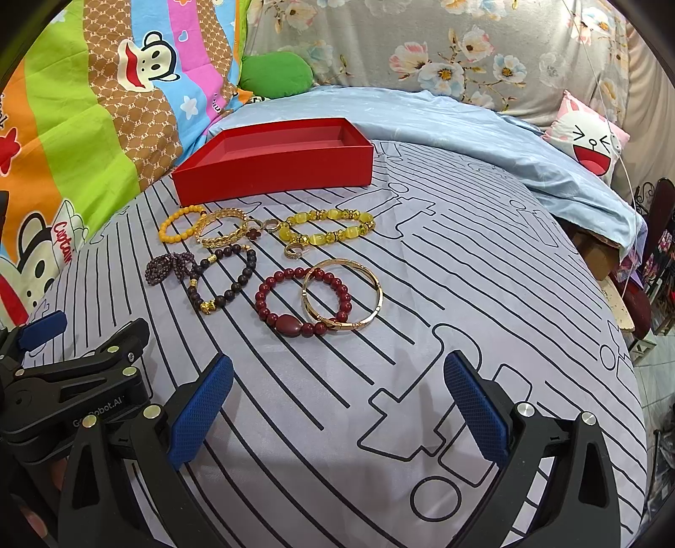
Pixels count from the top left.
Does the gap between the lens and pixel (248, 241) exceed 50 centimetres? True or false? False
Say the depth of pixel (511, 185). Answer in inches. About 13.9 inches.
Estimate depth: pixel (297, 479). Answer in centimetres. It's 9.8 centimetres away.
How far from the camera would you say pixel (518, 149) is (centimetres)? Approximately 46.1 centimetres.
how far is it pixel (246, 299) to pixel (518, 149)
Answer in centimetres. About 66.6 centimetres, straight-line.
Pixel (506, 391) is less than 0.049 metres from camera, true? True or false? False
